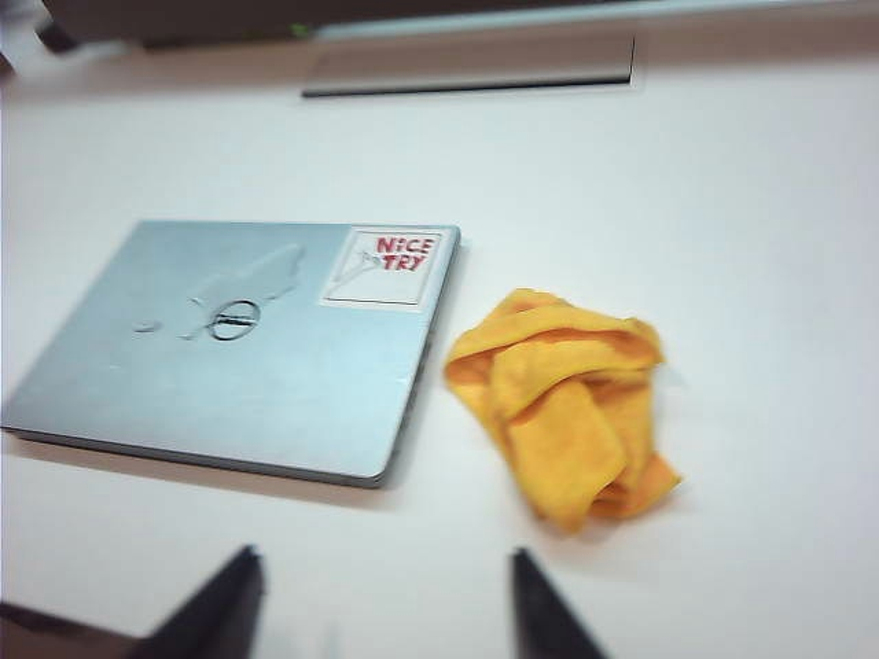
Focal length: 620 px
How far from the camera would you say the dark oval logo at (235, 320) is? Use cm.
49.5
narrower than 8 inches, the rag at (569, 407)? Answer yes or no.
yes
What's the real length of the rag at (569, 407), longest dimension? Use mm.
176
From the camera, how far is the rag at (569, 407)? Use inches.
14.8
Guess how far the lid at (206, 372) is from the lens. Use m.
0.467
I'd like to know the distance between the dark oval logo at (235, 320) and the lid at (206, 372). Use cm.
5.0
